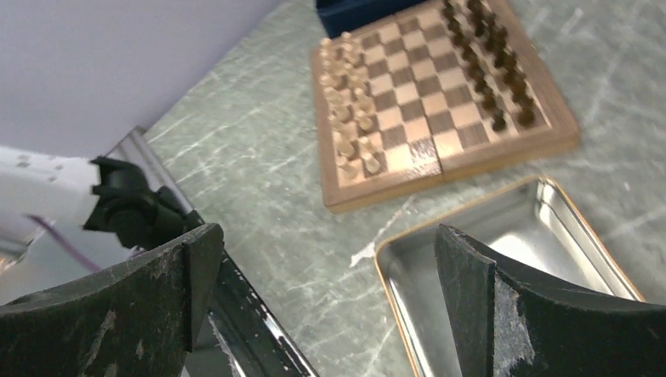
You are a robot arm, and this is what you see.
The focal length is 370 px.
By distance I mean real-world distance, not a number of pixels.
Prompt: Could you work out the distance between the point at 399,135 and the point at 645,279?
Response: ~275 mm

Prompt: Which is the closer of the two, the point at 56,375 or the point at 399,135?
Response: the point at 56,375

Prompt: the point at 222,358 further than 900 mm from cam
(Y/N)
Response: N

